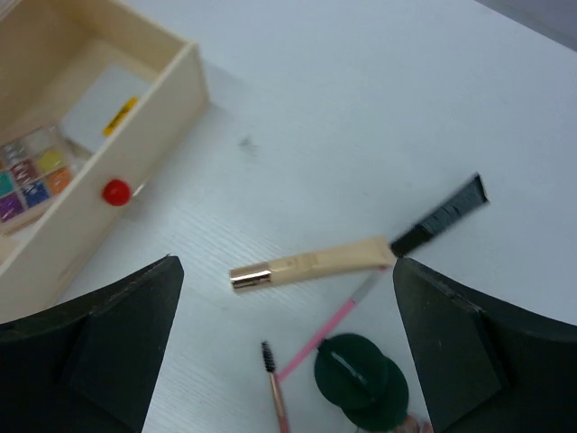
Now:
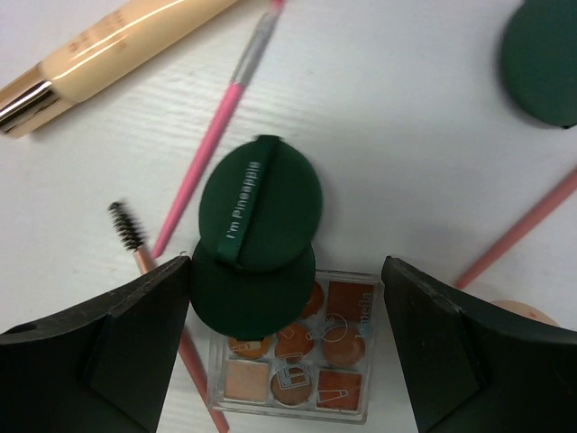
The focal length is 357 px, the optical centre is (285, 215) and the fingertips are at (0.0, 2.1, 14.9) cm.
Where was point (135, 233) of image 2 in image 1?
[271, 363]
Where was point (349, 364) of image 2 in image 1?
out of view
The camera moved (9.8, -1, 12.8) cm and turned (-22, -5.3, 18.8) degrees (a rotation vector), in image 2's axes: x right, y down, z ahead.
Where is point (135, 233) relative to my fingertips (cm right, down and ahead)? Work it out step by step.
Match in image 1: (271, 363)
Lens distortion: small
Corrected for the turn = (271, 363) rotated by (22, 5.3, -18.8) degrees = (327, 212)
Shift in x = 327 - 135 = 192 px
Pixels from centre = 327 - 285 = 42 px
Depth = (focal length * move right - pixels from centre * move ahead) / shift = (357 * 9.8 - 42 * 12.8) / 192 = (3498.6 - 537.6) / 192 = 2961 / 192 = 15.4 cm
Right of the camera = (x - centre x) * depth / focal length = (135 - 285) * 15.4 / 357 = -6.5 cm
Down from the camera = (y - centre y) * depth / focal length = (233 - 215) * 15.4 / 357 = 0.8 cm
From the fingertips = (right, down, depth) - fingertips = (-6.5, 0.8, 15.4) - (0.0, 2.1, 14.9) = (-6.5, -1.3, 0.5) cm
Would closing now pinch that exact spot? no
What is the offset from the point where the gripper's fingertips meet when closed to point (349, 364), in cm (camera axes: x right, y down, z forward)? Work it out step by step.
Match in image 1: out of view, so can't triangulate
Estimated depth ~ 15.2 cm
Right of the camera = (x - centre x) * depth / focal length = (349 - 285) * 15.2 / 357 = 2.7 cm
Down from the camera = (y - centre y) * depth / focal length = (364 - 215) * 15.2 / 357 = 6.3 cm
From the fingertips = (right, down, depth) - fingertips = (2.7, 6.3, 15.2) - (0.0, 2.1, 14.9) = (2.7, 4.2, 0.3) cm
Would closing now pinch that exact spot? no
